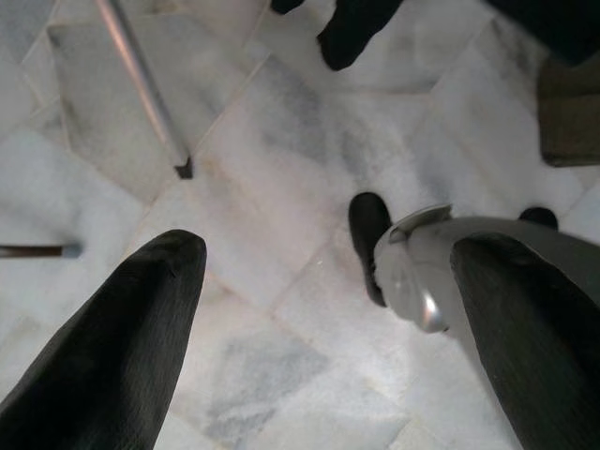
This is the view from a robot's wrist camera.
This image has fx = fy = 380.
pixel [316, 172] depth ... 622 millimetres
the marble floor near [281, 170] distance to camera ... 622 millimetres
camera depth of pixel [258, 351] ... 640 millimetres
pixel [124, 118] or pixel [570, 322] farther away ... Pixel [124, 118]
